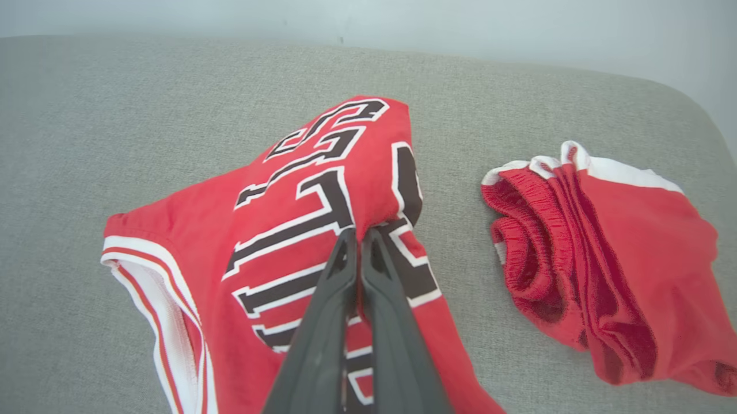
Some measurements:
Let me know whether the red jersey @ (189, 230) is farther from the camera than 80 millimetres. yes
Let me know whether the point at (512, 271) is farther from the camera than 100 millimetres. yes
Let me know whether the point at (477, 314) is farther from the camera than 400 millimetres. no
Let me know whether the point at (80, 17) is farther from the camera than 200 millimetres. yes
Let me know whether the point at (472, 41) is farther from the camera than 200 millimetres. yes
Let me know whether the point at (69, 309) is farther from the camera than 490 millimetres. no
